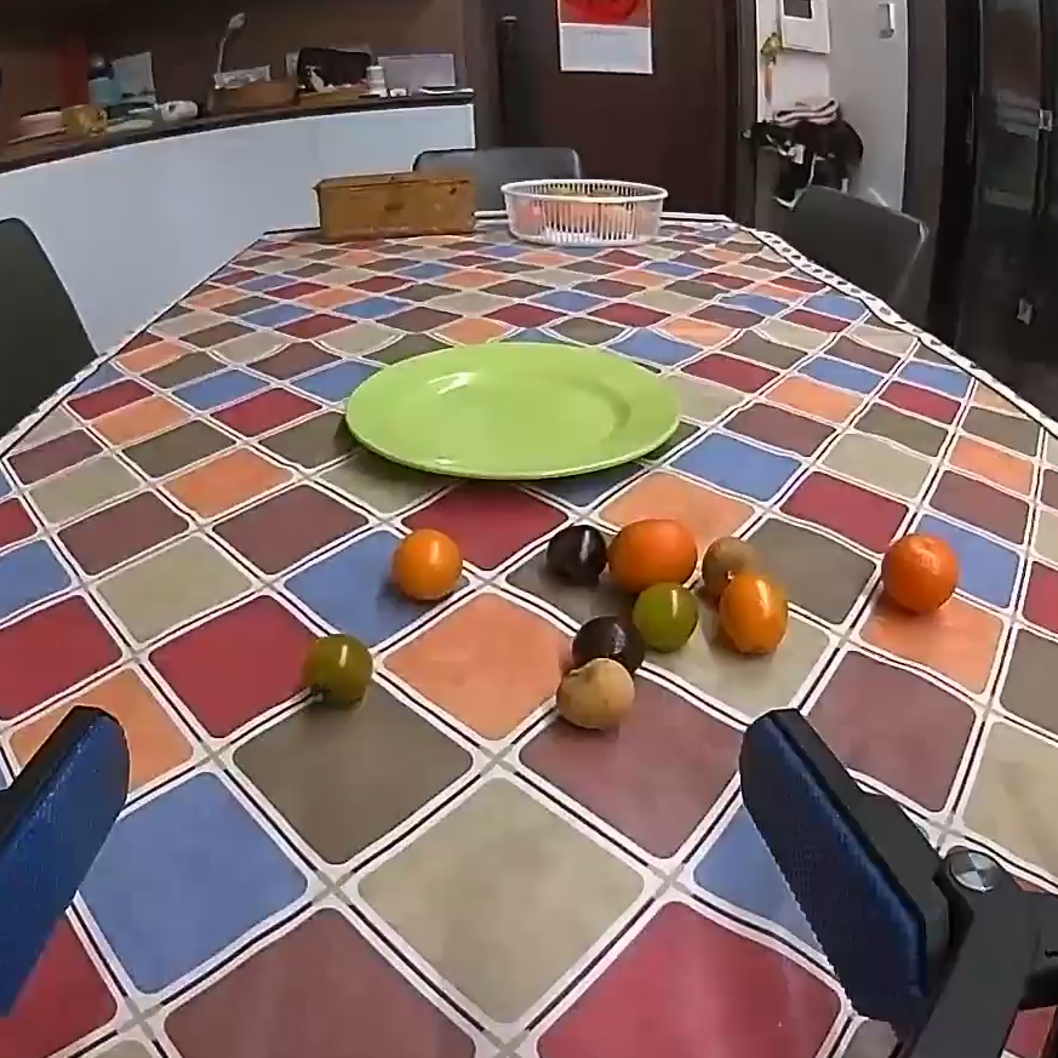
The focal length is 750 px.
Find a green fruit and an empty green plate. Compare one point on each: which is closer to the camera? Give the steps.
Green fruit: at (337, 670), depth ≈ 27.1 cm
Empty green plate: at (513, 410), depth ≈ 49.9 cm
Compare the depths: 27.1 < 49.9
Answer: green fruit
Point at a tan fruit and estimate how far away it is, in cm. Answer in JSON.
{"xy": [595, 695], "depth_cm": 25.1}
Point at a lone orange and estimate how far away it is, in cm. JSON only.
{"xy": [919, 573], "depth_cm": 28.4}
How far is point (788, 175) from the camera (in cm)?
200.3
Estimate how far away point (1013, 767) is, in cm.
21.0
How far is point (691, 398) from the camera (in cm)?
51.6
